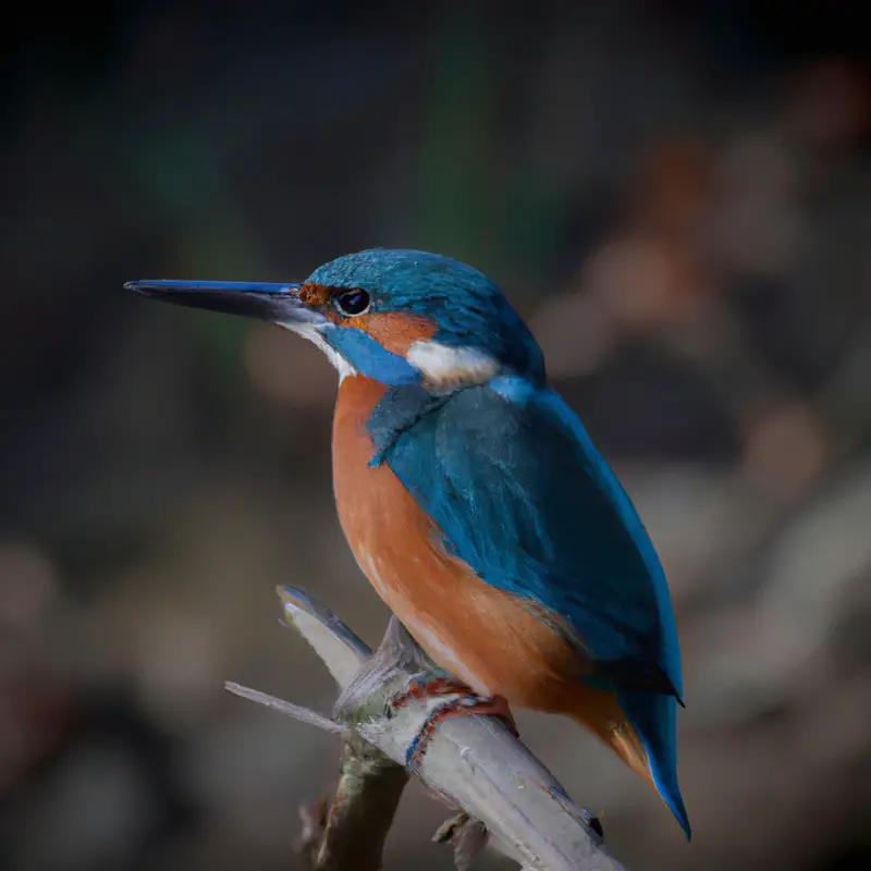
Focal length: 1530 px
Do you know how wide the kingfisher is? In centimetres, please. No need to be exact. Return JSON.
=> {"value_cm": 5}
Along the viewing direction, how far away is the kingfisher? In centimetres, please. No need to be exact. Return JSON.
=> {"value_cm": 29}
